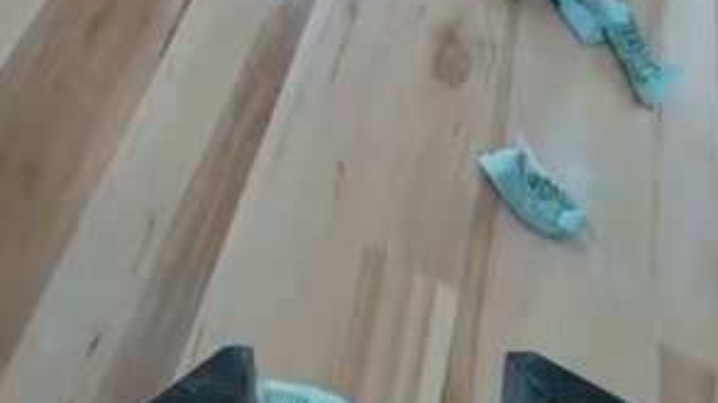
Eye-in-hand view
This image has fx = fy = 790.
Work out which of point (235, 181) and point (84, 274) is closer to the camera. Point (84, 274).
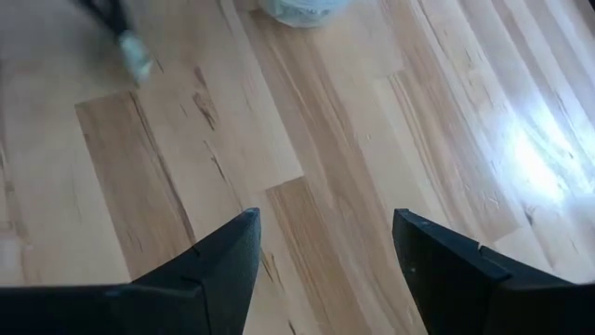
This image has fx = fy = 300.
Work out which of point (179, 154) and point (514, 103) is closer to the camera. Point (179, 154).
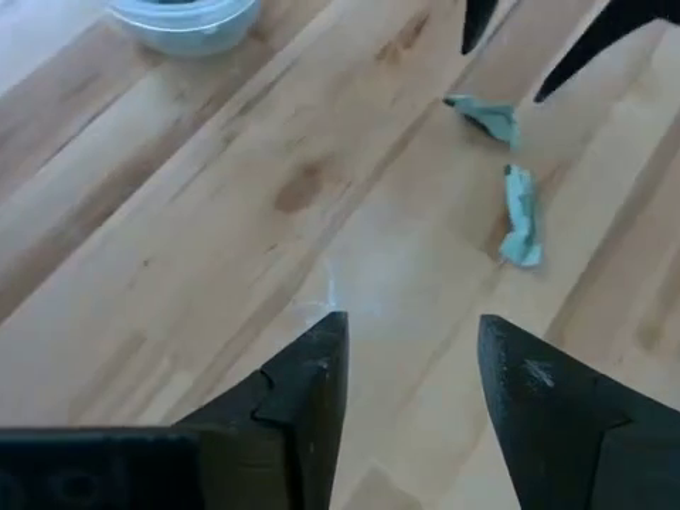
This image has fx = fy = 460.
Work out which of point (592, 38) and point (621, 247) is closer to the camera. Point (592, 38).
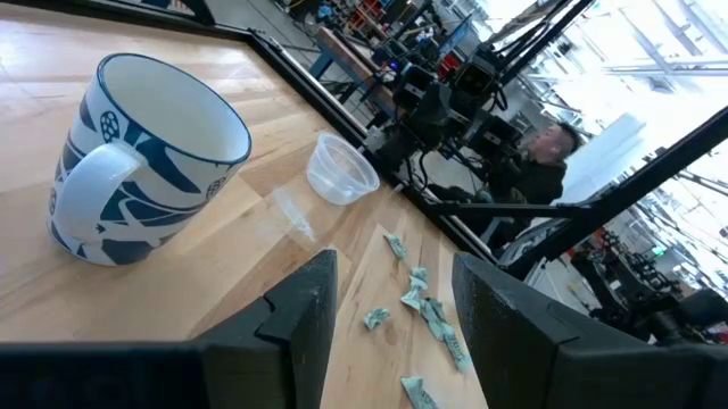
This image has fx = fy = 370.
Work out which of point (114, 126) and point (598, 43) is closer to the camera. Point (114, 126).
